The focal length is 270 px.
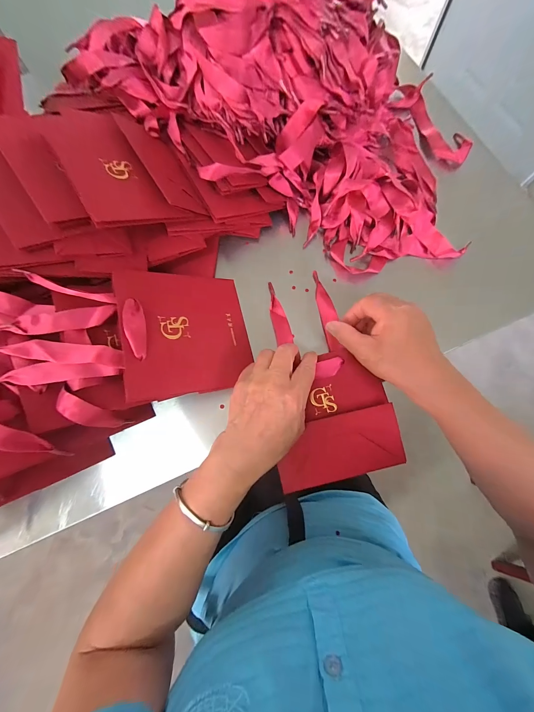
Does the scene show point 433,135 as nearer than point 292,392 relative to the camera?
No

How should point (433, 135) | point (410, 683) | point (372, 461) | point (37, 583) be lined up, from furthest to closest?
point (37, 583), point (433, 135), point (372, 461), point (410, 683)

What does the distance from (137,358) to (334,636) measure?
10.56 inches

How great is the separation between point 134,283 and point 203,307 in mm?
75

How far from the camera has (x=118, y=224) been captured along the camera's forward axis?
0.891 ft

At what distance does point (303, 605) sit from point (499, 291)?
0.469 m

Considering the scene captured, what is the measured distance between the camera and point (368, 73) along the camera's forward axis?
1.062 ft

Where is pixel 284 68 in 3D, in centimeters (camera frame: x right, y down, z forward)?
(2.1, -34.5, 32.0)

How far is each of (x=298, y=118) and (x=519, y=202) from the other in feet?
1.057

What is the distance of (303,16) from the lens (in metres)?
0.289

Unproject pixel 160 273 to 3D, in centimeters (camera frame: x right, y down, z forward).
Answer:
(-12.4, -9.6, 31.1)

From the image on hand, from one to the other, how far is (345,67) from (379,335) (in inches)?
12.66

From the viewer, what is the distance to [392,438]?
0.291 meters

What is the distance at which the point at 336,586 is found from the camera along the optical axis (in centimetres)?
22.9

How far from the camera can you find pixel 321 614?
210 millimetres

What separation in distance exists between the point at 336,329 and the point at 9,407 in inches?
12.58

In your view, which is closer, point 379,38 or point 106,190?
point 106,190

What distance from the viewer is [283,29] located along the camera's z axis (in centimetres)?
29.9

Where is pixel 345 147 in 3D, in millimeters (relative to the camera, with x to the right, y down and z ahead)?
(97, -259, 331)

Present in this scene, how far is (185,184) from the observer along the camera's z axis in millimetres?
326

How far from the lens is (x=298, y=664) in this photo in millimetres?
183

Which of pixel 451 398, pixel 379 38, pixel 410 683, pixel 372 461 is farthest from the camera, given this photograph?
pixel 379 38

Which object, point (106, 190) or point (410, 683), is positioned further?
point (106, 190)
